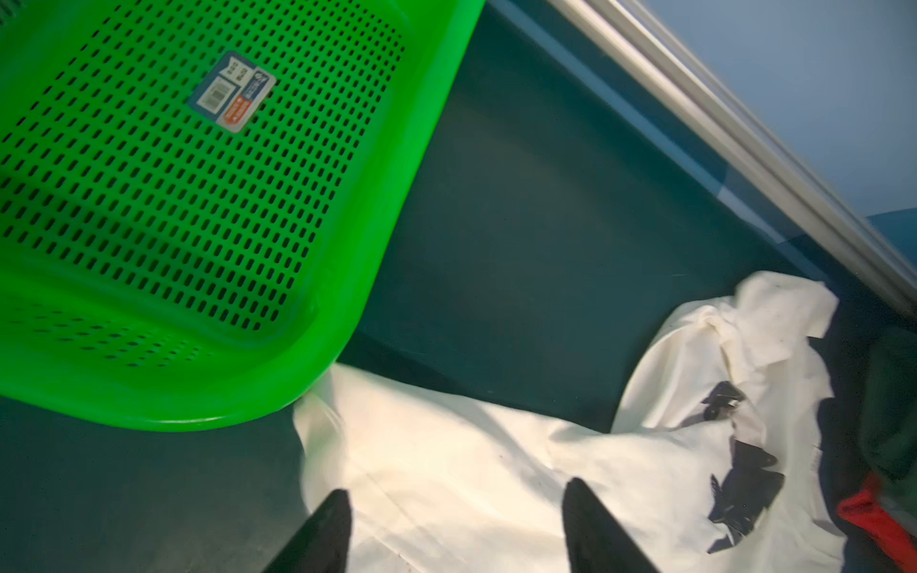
finger alignment to the label sticker at (x=237, y=84): 153 mm to the left; 115 mm up
gripper move to the bright green perforated basket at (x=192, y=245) (L/R, U/D, F/B): 170 mm to the left; 24 mm up; 145 mm forward
camera-to-label sticker at (x=237, y=84) distance: 231 mm
gap fingertips the white cloth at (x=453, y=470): 162 mm
